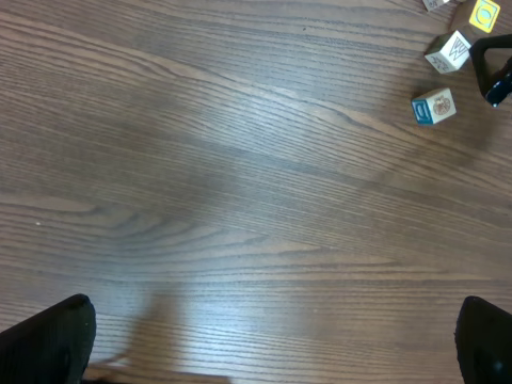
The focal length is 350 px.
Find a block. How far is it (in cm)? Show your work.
Pixel: (433, 106)
Endpoints: (429, 92), (438, 121)
Size in the image = √((438 − 429)² + (121 − 92)²) = 30 px
Physical size ≈ 3.4 cm
Distance = focal length × physical size / size in the image = 350 × 3.4 / 30 = 39.7 cm
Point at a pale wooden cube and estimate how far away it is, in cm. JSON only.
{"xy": [466, 15], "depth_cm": 37.0}
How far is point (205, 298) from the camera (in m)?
0.399
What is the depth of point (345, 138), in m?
0.395
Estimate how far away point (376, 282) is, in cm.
43.9
